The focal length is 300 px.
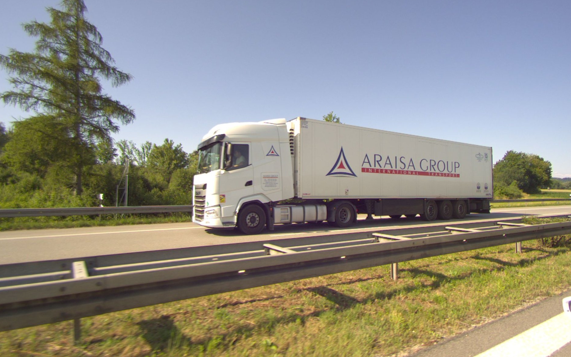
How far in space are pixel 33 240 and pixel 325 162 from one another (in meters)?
10.2

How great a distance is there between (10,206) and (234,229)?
1091 centimetres

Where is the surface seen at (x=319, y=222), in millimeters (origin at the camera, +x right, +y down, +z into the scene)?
(1309, 1620, 11404)

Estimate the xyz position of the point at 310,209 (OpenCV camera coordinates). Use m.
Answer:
(0.95, 1.12, 11.23)

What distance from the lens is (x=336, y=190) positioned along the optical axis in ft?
38.5

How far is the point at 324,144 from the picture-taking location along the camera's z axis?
1157cm

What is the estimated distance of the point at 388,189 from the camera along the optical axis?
522 inches

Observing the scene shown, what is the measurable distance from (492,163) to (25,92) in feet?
82.3

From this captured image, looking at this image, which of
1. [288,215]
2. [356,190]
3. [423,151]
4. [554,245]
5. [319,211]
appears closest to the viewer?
[554,245]

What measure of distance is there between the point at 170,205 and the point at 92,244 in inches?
346

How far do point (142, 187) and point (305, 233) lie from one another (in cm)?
1111

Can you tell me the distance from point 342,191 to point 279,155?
3.03m

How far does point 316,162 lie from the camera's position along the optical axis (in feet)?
37.3

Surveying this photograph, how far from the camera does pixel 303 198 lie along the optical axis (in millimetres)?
11027

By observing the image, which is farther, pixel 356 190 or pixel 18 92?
pixel 18 92

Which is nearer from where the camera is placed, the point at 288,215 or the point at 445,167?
the point at 288,215

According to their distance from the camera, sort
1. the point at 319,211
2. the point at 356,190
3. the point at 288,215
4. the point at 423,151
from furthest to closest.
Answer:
the point at 423,151 → the point at 356,190 → the point at 319,211 → the point at 288,215

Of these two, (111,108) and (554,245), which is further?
(111,108)

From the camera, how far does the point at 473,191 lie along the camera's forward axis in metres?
16.8

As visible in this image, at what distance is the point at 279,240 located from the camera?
30.0ft

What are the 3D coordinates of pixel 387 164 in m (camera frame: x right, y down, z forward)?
(4.51, -0.60, 13.25)

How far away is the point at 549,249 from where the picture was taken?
6.87 metres

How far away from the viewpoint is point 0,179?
159 ft
